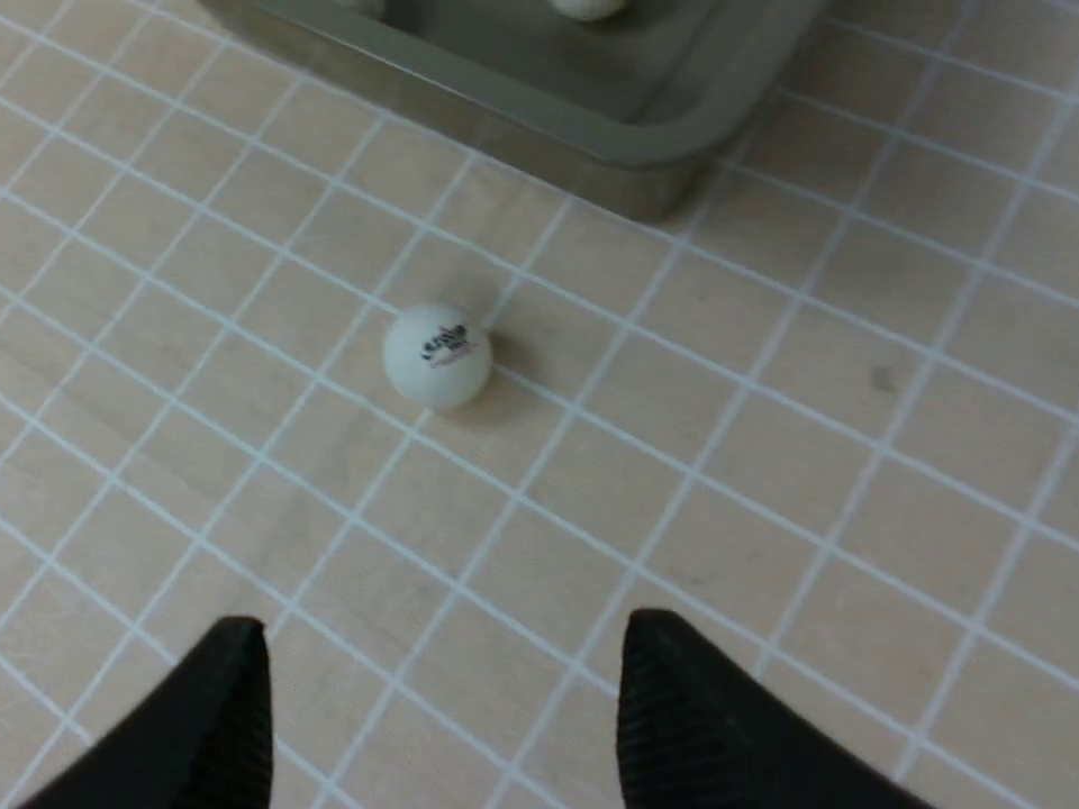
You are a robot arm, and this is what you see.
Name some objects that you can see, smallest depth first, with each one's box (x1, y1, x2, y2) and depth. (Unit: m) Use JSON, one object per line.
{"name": "white ball", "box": [383, 302, 493, 410], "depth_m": 0.359}
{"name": "gray plastic tray", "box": [202, 0, 827, 219], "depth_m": 0.424}

